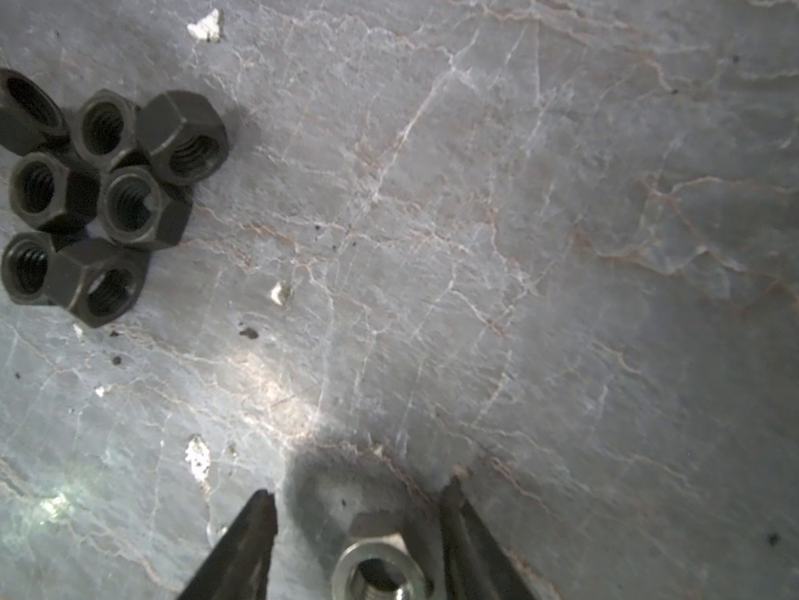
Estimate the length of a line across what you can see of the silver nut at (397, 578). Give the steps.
Physical span ≈ 2.4 cm
Edge pixels: (340, 556), (433, 592)
Apparent span = √((433 - 340)² + (592 - 556)²) = 100 px
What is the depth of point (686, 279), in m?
0.089
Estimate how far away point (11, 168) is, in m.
0.126
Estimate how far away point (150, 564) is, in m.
0.114
